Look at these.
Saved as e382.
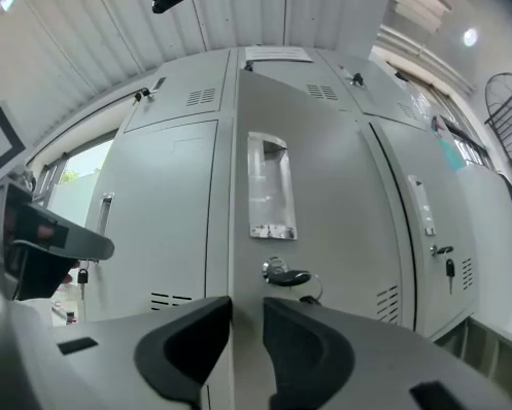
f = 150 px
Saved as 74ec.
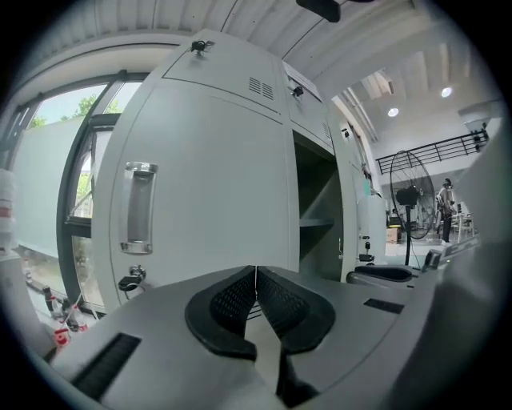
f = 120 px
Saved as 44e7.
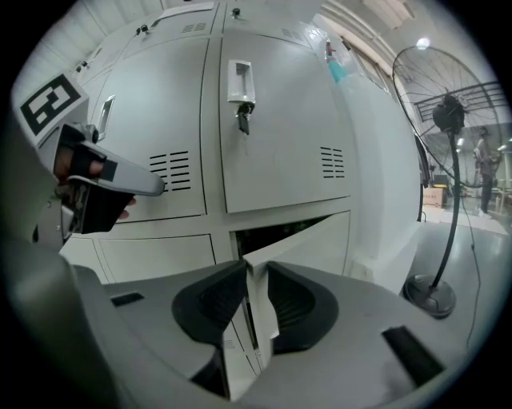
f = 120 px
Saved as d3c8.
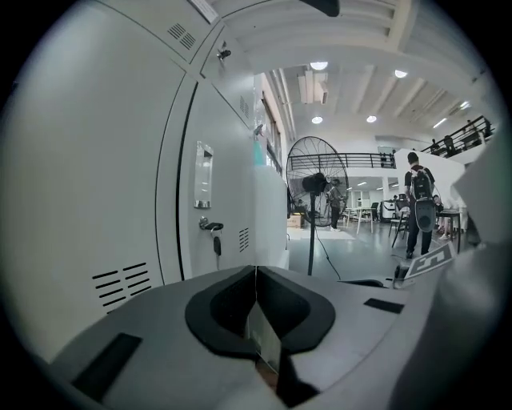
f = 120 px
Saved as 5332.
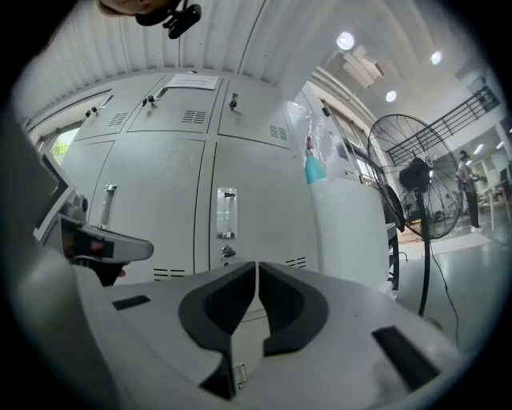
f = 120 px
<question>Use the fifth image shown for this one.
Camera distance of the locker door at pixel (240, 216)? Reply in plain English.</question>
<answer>Relative to the camera, the locker door at pixel (240, 216) sits at a depth of 26.3 centimeters.</answer>
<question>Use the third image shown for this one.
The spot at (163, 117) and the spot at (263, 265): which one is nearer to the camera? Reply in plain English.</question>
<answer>Of the spot at (163, 117) and the spot at (263, 265), nearest the camera position is the spot at (263, 265).</answer>
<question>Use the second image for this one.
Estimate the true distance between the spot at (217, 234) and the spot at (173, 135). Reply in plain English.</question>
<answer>The straight-line distance between the spot at (217, 234) and the spot at (173, 135) is 15.1 centimeters.</answer>
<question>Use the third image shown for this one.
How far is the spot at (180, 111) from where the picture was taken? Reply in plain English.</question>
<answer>Seen from the camera, the spot at (180, 111) lies at a depth of 15.1 centimeters.</answer>
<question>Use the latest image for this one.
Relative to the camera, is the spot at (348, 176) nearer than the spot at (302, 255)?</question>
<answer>no</answer>
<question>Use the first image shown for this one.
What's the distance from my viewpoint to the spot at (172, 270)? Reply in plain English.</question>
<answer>The depth of the spot at (172, 270) is 18.8 centimeters.</answer>
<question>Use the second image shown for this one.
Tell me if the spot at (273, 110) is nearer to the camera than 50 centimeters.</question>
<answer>yes</answer>
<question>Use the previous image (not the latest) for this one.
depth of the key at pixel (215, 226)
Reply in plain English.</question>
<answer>The range from the camera to the key at pixel (215, 226) is 18.1 centimeters.</answer>
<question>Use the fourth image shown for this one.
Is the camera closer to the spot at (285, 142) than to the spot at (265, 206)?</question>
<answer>no</answer>
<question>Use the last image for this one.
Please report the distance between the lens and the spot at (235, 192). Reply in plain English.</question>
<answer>The spot at (235, 192) appears at a camera distance of 26.6 centimeters.</answer>
